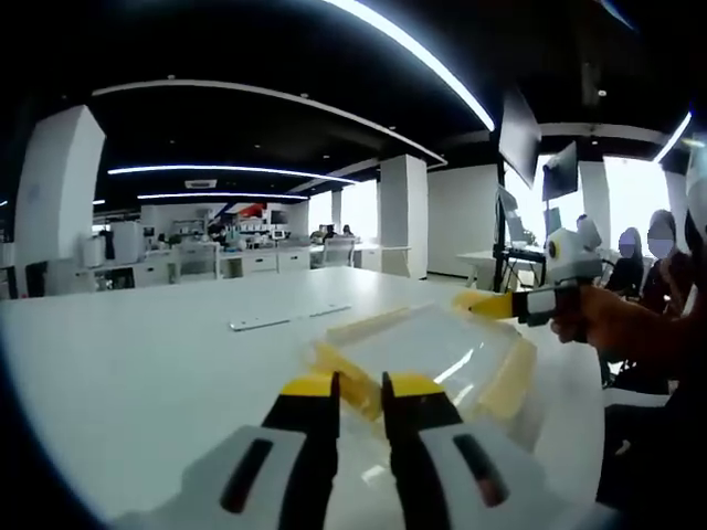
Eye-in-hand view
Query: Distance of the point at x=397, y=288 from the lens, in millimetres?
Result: Approximately 811 mm
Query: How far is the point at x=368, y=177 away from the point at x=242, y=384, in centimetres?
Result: Approximately 702.9 cm
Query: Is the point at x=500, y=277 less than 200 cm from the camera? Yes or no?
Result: Yes
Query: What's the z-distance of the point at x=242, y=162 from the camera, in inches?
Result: Approximately 183.8 in
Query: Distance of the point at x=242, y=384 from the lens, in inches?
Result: Approximately 9.8 in
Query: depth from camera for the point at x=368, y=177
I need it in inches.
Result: Approximately 263.1 in
